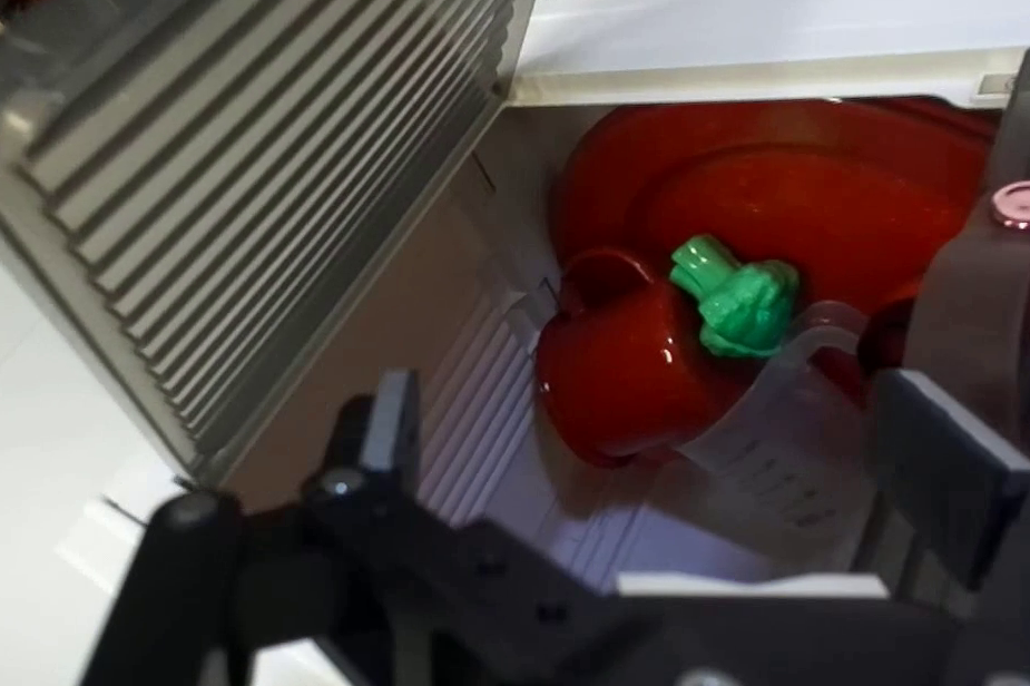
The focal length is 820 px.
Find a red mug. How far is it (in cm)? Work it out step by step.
Pixel: (636, 389)
Edges: (557, 432), (686, 295)
Size in pixels = √((686 − 557)² + (432 − 295)²) = 188 px
Actual size ≈ 9.9 cm
Depth = focal length × actual size / size in pixels = 820 × 9.9 / 188 = 43.2 cm
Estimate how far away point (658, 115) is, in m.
0.34
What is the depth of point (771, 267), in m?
0.37
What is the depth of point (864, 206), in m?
0.33
